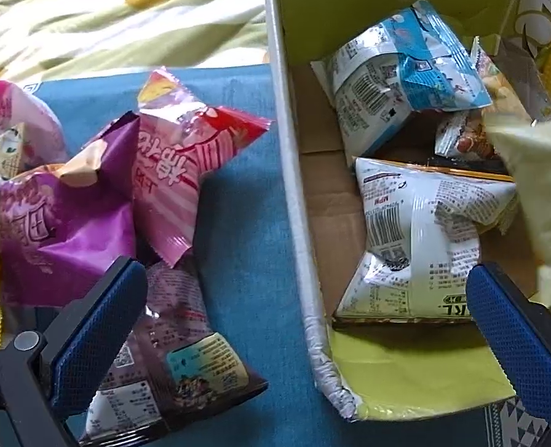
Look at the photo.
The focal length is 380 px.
Which object, the blue cloth at [247, 441] or the spot at pixel [352, 173], has more distance to the camera?
Answer: spot at pixel [352, 173]
What's the straight distance from the spot at pixel [109, 27] over to the blue cloth at [247, 441], in inches? Just the number.
Answer: 26.2
What is the direct line distance between the spot at pixel [237, 189] and the spot at pixel [81, 239], in inches? Just the number.
Answer: 5.1
depth of the spot at pixel [109, 27]
Measure in inches. Just the number.
Answer: 22.6
Please determine how far apart the spot at pixel [352, 173] and the spot at pixel [230, 169] are. Measure in inches. Just the number.
Answer: 3.7
Estimate the distance between the camera and the spot at pixel [224, 335]. Measure in inches. Just the number.
Answer: 9.8
Find the depth of the spot at pixel [528, 101]. Measure in inches. Just the number.
Answer: 10.8
